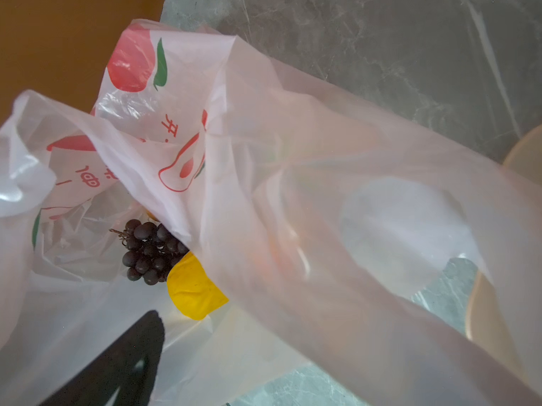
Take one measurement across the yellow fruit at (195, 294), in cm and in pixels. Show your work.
True size ≈ 6.1 cm
Endpoints: (174, 266), (210, 313)
Size in the image = √((210 − 174)² + (313 − 266)²) = 59 px
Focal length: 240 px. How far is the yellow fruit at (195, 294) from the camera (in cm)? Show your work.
Depth = focal length × true size / size in the image = 240 × 6.1 / 59 = 24.8 cm
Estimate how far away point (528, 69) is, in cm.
17.3
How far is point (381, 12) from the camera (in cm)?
22.2
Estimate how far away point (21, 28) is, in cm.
32.3
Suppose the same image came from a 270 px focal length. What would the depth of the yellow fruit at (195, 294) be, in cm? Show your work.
Depth = focal length × true size / size in the image = 270 × 6.1 / 59 = 27.9 cm
